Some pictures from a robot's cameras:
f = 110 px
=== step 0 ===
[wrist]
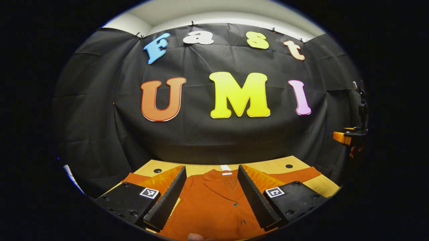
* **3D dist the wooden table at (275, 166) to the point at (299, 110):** 426 millimeters.
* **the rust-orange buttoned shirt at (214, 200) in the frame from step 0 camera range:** 297 millimeters.
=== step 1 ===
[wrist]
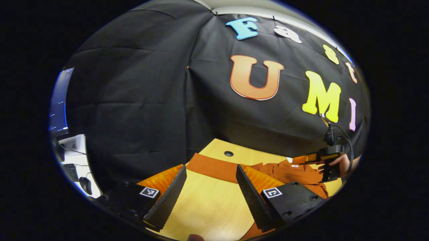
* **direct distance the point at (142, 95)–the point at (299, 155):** 984 millimeters.
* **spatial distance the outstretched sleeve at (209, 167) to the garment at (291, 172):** 406 millimeters.
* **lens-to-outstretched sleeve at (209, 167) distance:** 401 millimeters.
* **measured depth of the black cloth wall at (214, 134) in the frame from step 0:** 561 millimeters.
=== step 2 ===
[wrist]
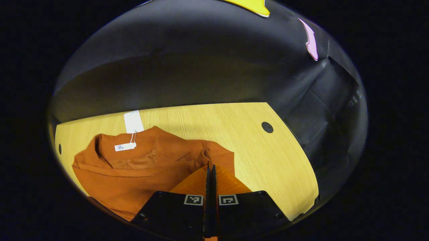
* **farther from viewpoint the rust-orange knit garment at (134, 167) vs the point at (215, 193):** The rust-orange knit garment at (134, 167).
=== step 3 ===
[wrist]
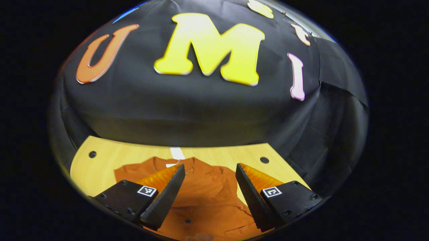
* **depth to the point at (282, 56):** 333 millimeters.
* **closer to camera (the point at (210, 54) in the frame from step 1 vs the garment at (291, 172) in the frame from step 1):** The garment at (291, 172) in the frame from step 1.
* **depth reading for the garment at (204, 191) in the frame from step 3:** 274 millimeters.
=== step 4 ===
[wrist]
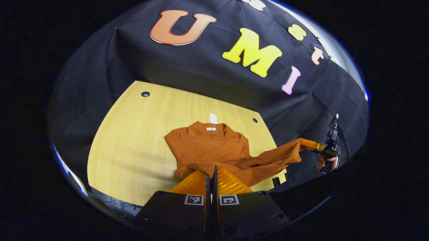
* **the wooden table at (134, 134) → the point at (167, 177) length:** 225 millimeters.
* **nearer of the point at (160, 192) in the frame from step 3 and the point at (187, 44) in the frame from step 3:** The point at (160, 192) in the frame from step 3.
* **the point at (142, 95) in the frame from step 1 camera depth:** 442 millimeters.
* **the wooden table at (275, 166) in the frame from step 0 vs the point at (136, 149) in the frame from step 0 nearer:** The wooden table at (275, 166) in the frame from step 0.
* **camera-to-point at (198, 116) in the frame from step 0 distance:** 557 millimeters.
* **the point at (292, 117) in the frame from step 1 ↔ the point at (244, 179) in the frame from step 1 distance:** 534 millimeters.
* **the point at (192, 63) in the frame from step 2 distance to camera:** 195 millimeters.
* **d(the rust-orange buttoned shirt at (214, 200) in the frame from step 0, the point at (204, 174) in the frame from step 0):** 205 millimeters.
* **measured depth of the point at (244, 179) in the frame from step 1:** 100 millimeters.
